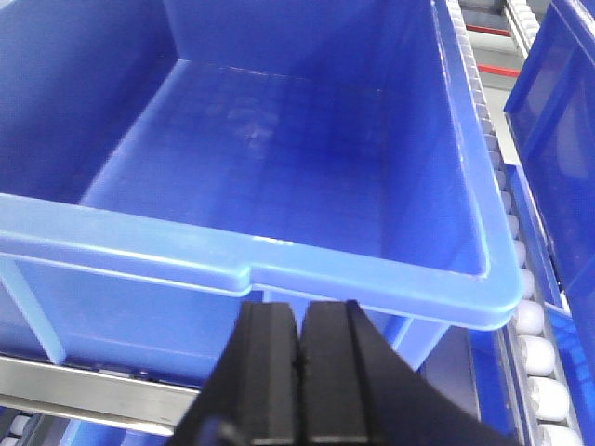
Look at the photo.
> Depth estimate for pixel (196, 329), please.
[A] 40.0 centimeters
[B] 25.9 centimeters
B
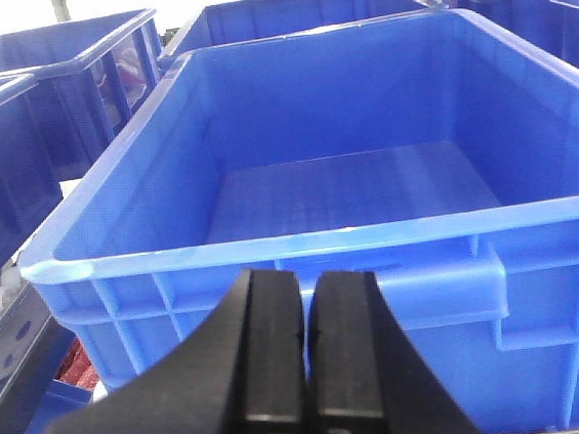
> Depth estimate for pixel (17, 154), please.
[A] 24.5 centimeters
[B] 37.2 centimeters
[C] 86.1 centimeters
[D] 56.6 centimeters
D
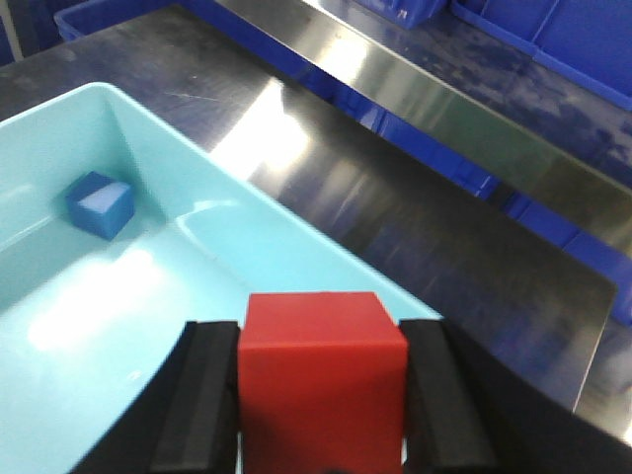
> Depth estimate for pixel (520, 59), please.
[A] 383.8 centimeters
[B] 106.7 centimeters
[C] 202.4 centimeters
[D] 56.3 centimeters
D
